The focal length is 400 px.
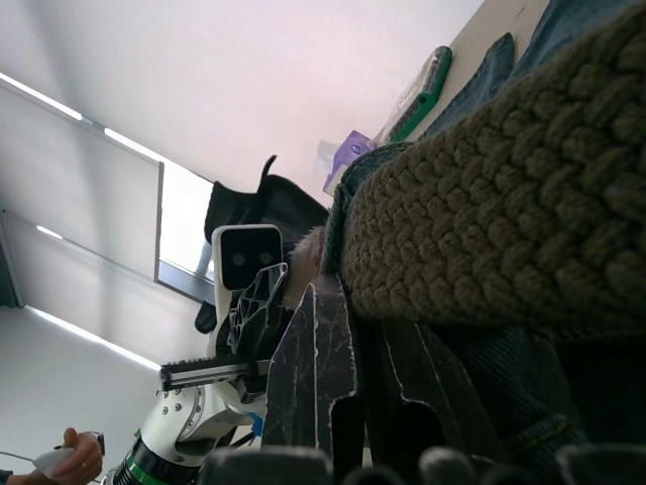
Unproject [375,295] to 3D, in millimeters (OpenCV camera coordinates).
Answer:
(9, 9, 69)

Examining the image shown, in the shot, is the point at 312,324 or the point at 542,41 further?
the point at 542,41

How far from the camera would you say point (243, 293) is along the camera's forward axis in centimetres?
22.0

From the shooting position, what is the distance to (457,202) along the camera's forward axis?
2.24 inches

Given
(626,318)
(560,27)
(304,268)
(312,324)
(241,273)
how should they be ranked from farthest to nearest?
(560,27)
(241,273)
(304,268)
(312,324)
(626,318)

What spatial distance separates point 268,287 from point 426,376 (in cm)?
12.7

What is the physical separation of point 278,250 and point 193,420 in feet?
0.442

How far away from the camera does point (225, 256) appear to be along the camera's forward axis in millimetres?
246

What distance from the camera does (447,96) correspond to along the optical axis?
54.8 centimetres

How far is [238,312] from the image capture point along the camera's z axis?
21.3cm

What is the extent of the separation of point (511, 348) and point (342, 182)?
0.061m

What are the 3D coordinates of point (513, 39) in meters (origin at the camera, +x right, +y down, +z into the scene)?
(0.202, -0.219, 0.419)

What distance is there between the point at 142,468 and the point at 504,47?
0.505 meters

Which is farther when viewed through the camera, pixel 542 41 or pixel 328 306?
pixel 542 41

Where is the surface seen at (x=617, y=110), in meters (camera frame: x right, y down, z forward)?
(0.035, -0.016, 0.047)

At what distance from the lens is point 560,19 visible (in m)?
0.323

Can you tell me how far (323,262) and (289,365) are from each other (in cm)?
4.3

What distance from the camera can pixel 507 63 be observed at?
395 mm

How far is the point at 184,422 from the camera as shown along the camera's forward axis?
10.76 inches

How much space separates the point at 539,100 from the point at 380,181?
0.092 feet

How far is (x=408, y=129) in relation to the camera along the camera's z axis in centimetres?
64.8

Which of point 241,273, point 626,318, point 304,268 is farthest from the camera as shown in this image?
point 241,273

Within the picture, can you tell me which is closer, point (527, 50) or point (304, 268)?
point (304, 268)
